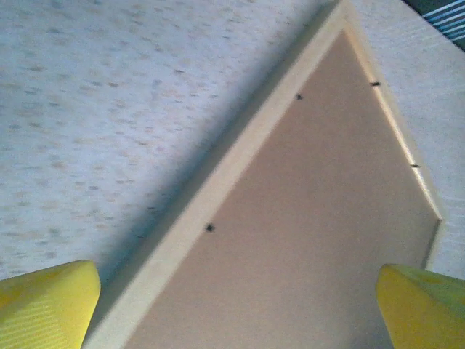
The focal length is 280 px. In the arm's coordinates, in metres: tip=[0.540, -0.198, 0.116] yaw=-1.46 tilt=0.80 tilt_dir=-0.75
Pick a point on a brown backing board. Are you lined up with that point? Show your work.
Brown backing board: pixel (328, 205)
Spot straight below the gripper: (138, 231)
Error right in the image ~ 0.185 m
Error up in the image ~ 0.006 m
Image right, in the arm's axes = (cos(yaw), sin(yaw)) = (cos(-1.46), sin(-1.46)) = (0.111, -0.994)
Image up, in the arm's axes = (-sin(yaw), cos(yaw)) = (0.994, 0.111)
Move = error right * image right + error up * image up = 0.185 * (0.111, -0.994) + 0.006 * (0.994, 0.111) = (0.026, -0.183) m
Target = tip + move = (0.540, -0.198) + (0.026, -0.183) = (0.566, -0.381) m
Distance to move = sqrt(0.026**2 + (-0.183)**2) = 0.185 m
Lined up (within 0.02 m)? 0.185 >= 0.02, so no
